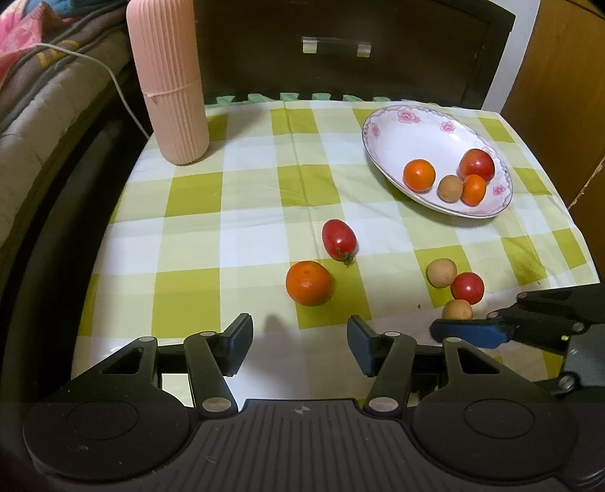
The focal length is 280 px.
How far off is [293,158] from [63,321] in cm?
27.8

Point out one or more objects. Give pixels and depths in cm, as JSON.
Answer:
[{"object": "white floral-rimmed plate", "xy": [401, 136], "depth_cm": 30.9}, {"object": "round orange tangerine", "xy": [309, 283], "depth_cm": 19.2}, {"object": "ribbed pink cylinder", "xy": [168, 83], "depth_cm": 19.3}, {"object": "green-and-white checked cloth", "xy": [197, 235], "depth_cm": 23.5}]

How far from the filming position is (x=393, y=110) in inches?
11.99

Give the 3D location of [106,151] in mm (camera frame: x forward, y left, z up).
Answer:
(263, 236, 126)

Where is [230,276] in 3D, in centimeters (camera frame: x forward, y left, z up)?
(21.8, 5.7, -1.6)

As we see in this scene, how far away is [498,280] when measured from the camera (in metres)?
0.228

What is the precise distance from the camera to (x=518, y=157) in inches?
12.88

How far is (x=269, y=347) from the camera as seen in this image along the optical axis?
191 millimetres

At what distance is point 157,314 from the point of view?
195mm

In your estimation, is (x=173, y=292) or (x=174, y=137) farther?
(x=174, y=137)

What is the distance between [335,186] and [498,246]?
0.608 feet

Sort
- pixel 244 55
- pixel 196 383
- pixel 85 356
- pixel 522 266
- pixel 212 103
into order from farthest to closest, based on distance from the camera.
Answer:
pixel 212 103 > pixel 244 55 > pixel 522 266 > pixel 85 356 > pixel 196 383

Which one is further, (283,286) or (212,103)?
(212,103)

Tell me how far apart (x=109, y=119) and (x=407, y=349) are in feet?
1.276

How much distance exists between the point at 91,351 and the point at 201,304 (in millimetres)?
105

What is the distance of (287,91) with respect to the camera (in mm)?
362

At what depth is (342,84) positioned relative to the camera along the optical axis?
0.356 metres

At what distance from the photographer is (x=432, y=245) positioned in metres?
0.246
